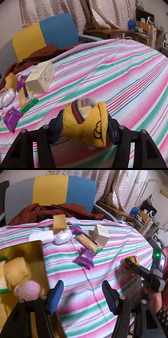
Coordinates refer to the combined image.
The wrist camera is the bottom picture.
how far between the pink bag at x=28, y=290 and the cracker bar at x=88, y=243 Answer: The distance is about 235 mm.
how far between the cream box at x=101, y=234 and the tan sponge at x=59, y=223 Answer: The distance is about 167 mm.
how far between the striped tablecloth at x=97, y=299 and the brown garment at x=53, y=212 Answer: The distance is about 505 mm.
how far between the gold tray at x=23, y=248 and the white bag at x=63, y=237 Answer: The distance is about 131 mm.
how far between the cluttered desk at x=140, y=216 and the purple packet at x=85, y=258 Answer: The distance is about 2063 mm.
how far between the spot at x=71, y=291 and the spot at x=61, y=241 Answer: The distance is about 158 mm.
